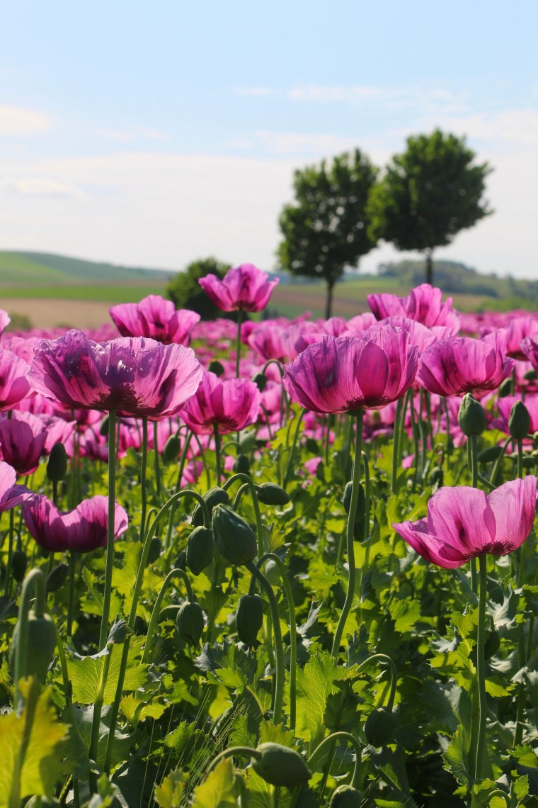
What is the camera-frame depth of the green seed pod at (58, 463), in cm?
131.0
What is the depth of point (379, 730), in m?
1.070
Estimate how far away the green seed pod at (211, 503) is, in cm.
113.6
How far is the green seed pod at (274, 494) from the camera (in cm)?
119.7
